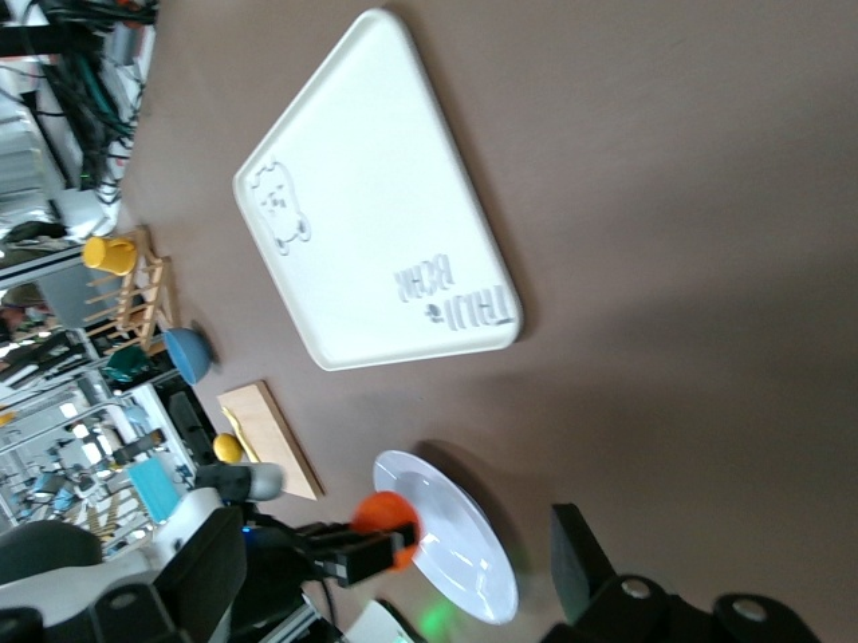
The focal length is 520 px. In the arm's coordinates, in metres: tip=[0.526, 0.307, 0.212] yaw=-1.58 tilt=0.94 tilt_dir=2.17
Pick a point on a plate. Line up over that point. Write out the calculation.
Plate: pixel (355, 197)
Spot straight below the gripper: (697, 281)
Offset right in the picture ≈ -0.305 m
Offset up in the picture ≈ -0.031 m (as if seen from straight overhead; perspective puts the point's pixel above the landing spot)
Picture right, in the arm's axes = (cos(yaw), sin(yaw)) = (cos(-1.58), sin(-1.58)) = (-0.009, -1.000)
Picture up, in the arm's axes = (-sin(yaw), cos(yaw)) = (1.000, -0.009)
Move = offset right * picture right + offset up * picture up = -0.305 * (-0.009, -1.000) + (-0.031) * (1.000, -0.009) = (-0.028, 0.305) m
Target = tip + move = (0.526, 0.307) + (-0.028, 0.305) = (0.498, 0.612) m
Distance to move = sqrt((-0.028)^2 + 0.305^2) = 0.306 m
Lined up before the move (within 0.02 m)? 0.306 >= 0.02, so no
